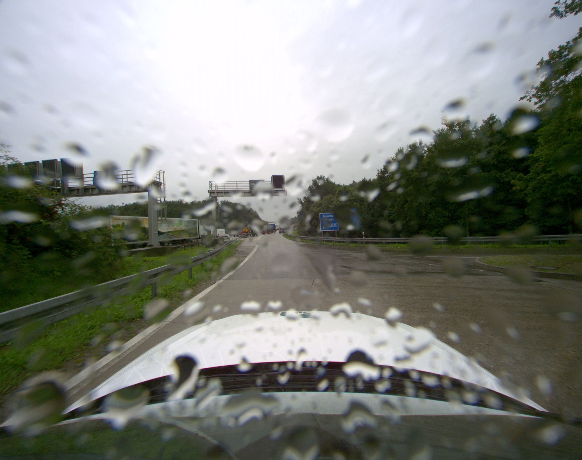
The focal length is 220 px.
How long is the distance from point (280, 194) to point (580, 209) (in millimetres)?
29970

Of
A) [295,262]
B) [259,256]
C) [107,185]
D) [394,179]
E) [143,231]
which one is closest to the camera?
[295,262]

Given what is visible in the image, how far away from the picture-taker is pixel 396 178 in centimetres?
3077

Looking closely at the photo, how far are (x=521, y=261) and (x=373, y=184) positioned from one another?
4045 centimetres

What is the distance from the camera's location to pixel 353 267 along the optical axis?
28.1 ft

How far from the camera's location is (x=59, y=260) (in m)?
5.87

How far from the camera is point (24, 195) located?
5121 mm

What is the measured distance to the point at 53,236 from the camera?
6444 millimetres

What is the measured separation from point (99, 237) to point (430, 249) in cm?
1920

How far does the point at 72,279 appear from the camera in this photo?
18.9 ft

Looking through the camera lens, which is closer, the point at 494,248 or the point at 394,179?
the point at 494,248

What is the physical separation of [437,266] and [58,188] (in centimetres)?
1290

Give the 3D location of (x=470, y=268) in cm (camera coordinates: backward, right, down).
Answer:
(-797, 643, 143)

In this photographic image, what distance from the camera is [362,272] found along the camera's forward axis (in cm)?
746

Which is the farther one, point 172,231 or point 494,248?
point 172,231

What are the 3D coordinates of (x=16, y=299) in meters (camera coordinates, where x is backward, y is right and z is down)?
(-4.50, -5.76, 1.44)

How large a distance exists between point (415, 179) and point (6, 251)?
3558 centimetres

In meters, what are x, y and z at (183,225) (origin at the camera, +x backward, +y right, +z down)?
(-30.31, -15.55, -0.38)

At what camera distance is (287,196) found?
26.0m

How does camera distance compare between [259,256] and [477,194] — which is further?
[477,194]

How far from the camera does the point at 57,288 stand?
520 centimetres

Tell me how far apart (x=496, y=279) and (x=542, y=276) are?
5.07 ft

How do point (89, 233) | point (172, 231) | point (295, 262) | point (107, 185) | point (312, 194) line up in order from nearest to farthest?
point (89, 233), point (295, 262), point (107, 185), point (172, 231), point (312, 194)
